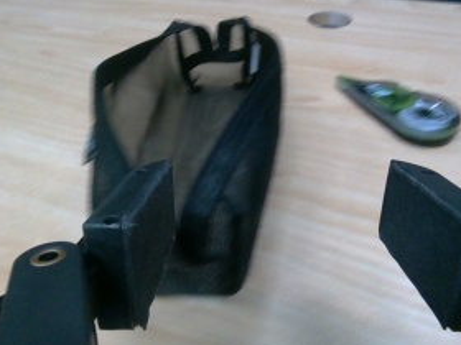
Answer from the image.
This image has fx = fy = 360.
Q1. Can you estimate how long the correction tape roller at (399, 109) is? Reply in plain English.
A1. 92 millimetres, roughly.

Q2. So how far away from us is the correction tape roller at (399, 109) in this picture? Reply in plain English.
A2. The camera is 261 millimetres from the correction tape roller at (399, 109).

Q3. What's the z-distance of the pouch at (183, 138) from the camera? Reply in plain English.
A3. 272 millimetres.

Q4. How far off is the correction tape roller at (399, 109) from the pouch at (183, 138)? Reply in plain English.
A4. Somewhere around 161 millimetres.

